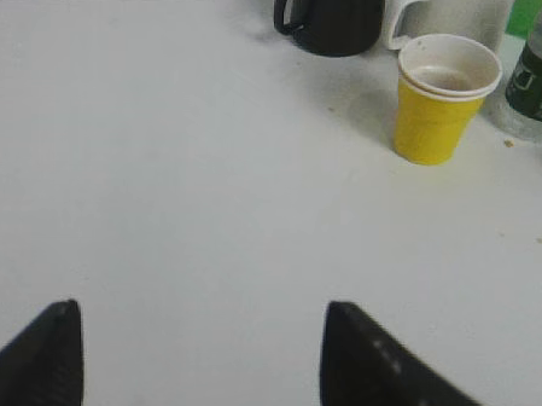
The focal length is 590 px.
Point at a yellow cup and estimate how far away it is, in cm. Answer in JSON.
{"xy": [449, 71], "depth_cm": 46.2}
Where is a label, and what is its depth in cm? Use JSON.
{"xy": [538, 91], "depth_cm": 46.5}
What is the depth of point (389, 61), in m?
0.580
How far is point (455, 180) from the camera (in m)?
0.471
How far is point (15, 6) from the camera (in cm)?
67.5
